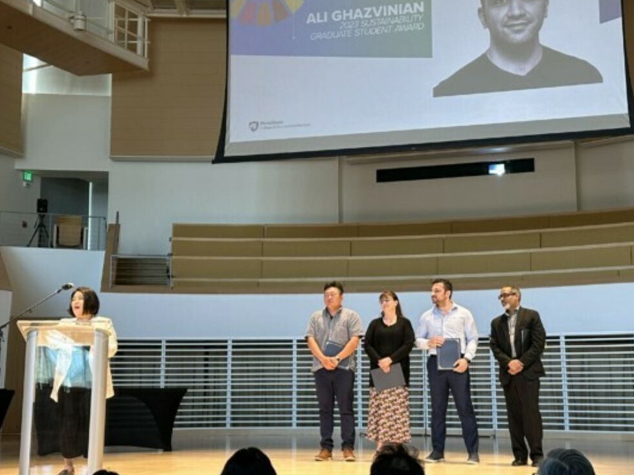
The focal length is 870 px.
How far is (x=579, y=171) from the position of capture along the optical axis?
12.5m

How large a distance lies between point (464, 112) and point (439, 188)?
349 cm

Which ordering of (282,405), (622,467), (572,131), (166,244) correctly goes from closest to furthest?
1. (622,467)
2. (572,131)
3. (282,405)
4. (166,244)

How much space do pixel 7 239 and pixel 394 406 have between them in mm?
8698

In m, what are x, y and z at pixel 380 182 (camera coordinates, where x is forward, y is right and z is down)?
(13.19, 0.97, -0.83)

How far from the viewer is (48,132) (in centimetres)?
1363

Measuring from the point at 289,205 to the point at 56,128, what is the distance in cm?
388

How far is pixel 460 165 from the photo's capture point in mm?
12872

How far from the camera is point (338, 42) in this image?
9970 millimetres

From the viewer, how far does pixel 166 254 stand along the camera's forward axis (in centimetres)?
1265

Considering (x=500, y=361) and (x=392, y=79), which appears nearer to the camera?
(x=500, y=361)

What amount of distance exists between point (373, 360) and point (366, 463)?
0.74 meters

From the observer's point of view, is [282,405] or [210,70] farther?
[210,70]

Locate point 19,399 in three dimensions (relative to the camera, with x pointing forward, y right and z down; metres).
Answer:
(11.36, -3.90, 2.12)

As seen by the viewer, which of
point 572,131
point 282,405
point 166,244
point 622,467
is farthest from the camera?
point 166,244

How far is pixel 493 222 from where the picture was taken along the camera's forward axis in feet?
40.1

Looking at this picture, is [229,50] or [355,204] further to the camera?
[355,204]

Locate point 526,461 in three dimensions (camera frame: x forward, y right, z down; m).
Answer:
(6.10, 1.48, 1.59)

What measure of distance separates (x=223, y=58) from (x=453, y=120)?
16.3ft

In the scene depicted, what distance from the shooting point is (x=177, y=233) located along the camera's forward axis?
41.0ft

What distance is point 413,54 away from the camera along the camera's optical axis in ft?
32.0

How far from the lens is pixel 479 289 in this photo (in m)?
10.2

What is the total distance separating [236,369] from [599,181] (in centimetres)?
579
